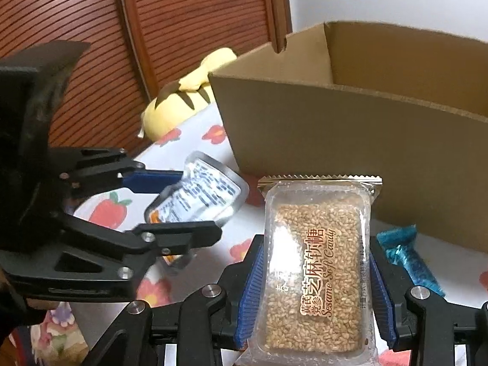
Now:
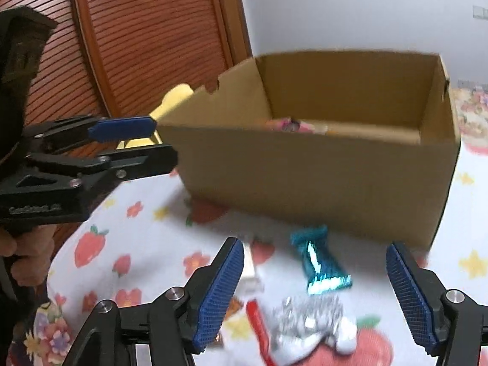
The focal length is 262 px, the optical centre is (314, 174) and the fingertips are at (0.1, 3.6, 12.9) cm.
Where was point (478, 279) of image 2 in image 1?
out of view
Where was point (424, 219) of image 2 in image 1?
out of view
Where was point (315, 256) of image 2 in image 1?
[405, 262]
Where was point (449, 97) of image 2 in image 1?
out of view
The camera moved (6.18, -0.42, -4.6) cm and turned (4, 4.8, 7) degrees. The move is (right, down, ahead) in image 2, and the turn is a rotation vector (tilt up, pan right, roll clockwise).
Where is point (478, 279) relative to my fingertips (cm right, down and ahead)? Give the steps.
Match in image 1: out of view, so can't triangulate
Depth by eye ≈ 19.3 cm
Right of the camera ≈ 15.1 cm
Down from the camera ≈ 9.6 cm
Offset = (right, down, depth) - fingertips = (15.1, 9.6, 19.3) - (0.1, 3.6, 12.9) = (15.0, 6.0, 6.4) cm
Between the fingers? no
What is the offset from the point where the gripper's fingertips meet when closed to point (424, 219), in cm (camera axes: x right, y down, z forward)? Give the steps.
Match in image 1: out of view, so can't triangulate
Depth by eye ≈ 20.3 cm
Right of the camera ≈ 9.2 cm
Down from the camera ≈ 3.7 cm
Offset = (right, down, depth) - fingertips = (9.2, 3.7, 20.3) - (0.1, 3.6, 12.9) = (9.1, 0.1, 7.4) cm
Between the fingers? no
